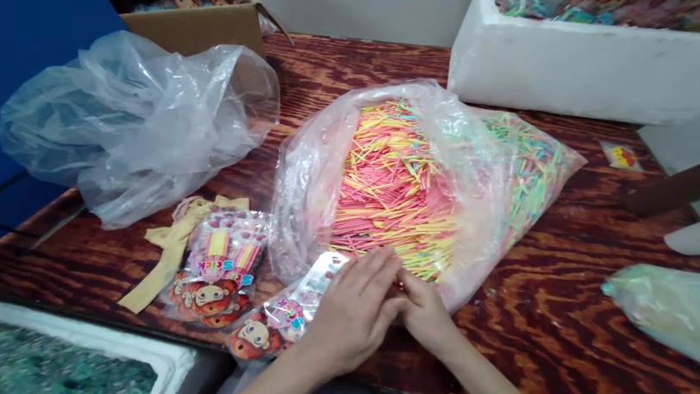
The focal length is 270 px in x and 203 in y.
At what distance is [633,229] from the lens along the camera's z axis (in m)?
0.52

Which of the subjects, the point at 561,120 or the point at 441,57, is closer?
the point at 561,120

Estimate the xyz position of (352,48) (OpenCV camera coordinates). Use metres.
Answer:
(0.005, -0.688, 0.879)

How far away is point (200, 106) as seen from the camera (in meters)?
0.31

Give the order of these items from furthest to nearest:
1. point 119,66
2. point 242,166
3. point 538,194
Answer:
1. point 242,166
2. point 538,194
3. point 119,66

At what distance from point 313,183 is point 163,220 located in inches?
10.88

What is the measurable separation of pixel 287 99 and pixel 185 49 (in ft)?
0.85

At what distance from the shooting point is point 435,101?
18.30 inches

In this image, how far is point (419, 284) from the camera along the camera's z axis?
1.084 feet

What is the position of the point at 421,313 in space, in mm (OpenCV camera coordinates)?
(77, 170, 318)

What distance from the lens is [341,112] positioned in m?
0.55

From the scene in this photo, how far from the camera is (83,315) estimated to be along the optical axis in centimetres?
35.3

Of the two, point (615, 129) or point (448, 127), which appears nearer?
point (448, 127)

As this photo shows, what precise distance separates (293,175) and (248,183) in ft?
0.39

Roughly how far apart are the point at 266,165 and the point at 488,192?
1.324ft

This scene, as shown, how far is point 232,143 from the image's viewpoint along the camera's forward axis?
1.552 feet

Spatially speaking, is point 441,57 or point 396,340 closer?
point 396,340

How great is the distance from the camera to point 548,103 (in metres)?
0.66

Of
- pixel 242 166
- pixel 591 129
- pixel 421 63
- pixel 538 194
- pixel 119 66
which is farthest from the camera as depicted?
pixel 421 63

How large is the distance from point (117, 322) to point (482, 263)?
0.49 metres

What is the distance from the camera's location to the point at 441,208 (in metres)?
0.45

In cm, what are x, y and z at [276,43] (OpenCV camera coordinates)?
(-26.0, -71.5, 86.7)

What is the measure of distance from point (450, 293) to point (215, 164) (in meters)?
0.47
